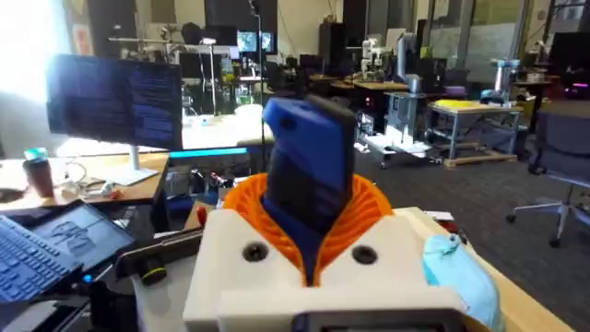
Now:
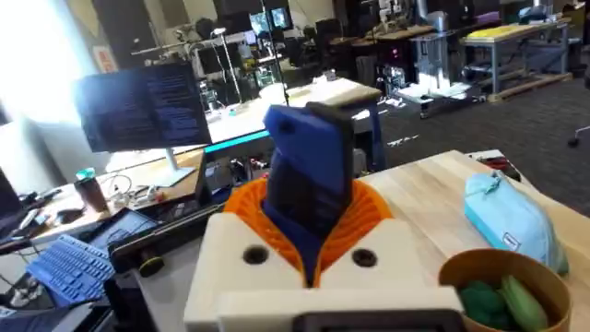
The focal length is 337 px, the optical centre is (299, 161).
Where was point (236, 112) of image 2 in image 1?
[208, 123]
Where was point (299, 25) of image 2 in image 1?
[283, 52]
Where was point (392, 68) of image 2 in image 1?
[363, 115]
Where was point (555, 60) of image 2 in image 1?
[505, 141]
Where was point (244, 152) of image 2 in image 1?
[208, 165]
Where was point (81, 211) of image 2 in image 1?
[22, 193]
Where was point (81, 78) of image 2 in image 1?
[58, 55]
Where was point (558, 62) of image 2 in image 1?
[507, 143]
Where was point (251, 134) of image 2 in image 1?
[218, 148]
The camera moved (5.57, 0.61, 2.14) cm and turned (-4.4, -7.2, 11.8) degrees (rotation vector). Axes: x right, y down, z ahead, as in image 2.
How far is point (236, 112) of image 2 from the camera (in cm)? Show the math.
Match in image 1: (208, 123)
Lens distortion: small
Without the rotation = (208, 123) rotated by (4.4, 7.2, -11.8) degrees = (243, 113)
Disparity in x = 243 - 236 = 7 px, too small to triangulate
Estimated depth ≈ 261.7 cm
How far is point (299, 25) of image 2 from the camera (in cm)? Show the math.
Match in image 1: (283, 52)
Lens distortion: small
Without the rotation = (283, 52) rotated by (4.4, 7.2, -11.8) degrees = (300, 24)
Disparity in x = 300 - 299 = 1 px, too small to triangulate
Estimated depth ≈ 576.1 cm
